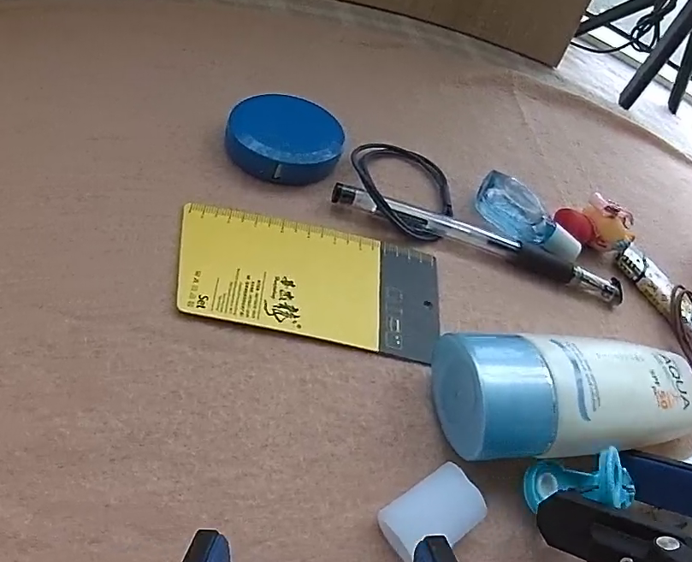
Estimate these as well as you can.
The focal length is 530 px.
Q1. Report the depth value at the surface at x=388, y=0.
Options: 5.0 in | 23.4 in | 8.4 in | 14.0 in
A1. 14.0 in

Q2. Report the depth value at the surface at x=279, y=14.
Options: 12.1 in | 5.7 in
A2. 12.1 in

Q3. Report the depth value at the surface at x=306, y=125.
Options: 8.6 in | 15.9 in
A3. 8.6 in

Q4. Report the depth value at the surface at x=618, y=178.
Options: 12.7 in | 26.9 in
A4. 12.7 in

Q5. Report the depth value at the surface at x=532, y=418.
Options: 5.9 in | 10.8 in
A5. 5.9 in

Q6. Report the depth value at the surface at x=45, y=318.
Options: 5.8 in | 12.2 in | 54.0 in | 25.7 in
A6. 5.8 in

